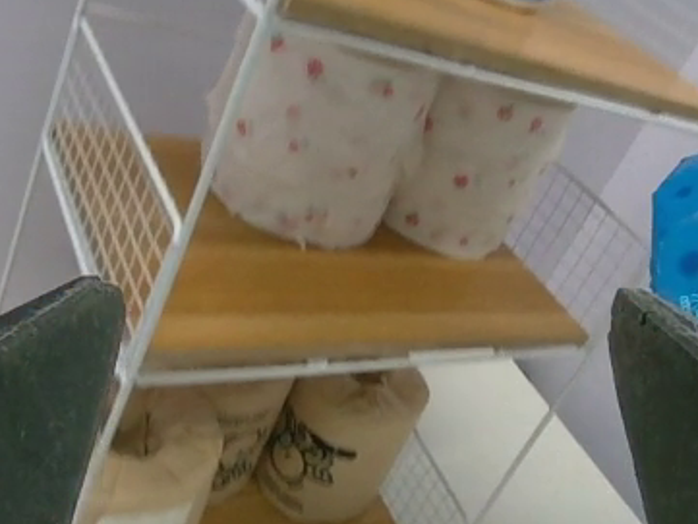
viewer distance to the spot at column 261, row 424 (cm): 57.9
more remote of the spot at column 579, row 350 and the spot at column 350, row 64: spot at column 579, row 350
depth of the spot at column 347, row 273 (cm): 47.0
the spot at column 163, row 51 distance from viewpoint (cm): 57.8
